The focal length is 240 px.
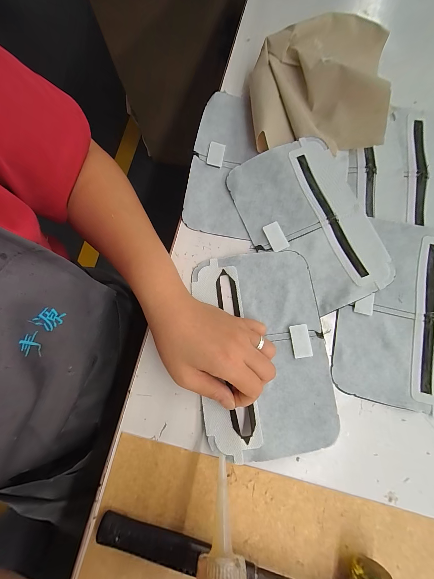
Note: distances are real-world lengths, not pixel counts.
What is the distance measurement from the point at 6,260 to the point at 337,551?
0.345 metres

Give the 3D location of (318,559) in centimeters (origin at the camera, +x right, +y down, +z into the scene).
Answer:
(8.9, 23.5, 20.9)

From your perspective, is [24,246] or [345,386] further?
[345,386]

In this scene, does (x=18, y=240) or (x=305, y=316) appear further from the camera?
(x=305, y=316)

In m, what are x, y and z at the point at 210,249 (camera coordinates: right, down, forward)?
(-0.007, -0.045, 0.271)

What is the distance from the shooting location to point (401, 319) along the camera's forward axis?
0.830 feet

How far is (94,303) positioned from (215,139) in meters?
0.238

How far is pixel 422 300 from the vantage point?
25.6 cm

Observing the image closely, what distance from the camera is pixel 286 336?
9.81 inches

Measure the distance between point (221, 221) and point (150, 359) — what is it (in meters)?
0.170

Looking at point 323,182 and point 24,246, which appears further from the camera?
point 323,182

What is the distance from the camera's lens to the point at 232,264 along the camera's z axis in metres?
0.264

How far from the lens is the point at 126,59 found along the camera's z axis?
0.712m

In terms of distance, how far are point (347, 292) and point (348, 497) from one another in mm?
191

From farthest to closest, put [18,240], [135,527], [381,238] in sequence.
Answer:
[381,238]
[135,527]
[18,240]

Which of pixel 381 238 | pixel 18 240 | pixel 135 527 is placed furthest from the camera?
pixel 381 238

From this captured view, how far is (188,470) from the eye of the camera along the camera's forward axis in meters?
0.223

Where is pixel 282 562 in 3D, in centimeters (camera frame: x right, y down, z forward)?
(5.7, 23.6, 20.8)

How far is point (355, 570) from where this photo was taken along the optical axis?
7.85 inches

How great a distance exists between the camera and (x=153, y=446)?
22.6 cm

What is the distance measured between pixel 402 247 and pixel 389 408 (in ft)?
0.566

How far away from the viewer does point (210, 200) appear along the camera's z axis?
28.1 centimetres

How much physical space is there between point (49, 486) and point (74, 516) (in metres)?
0.072
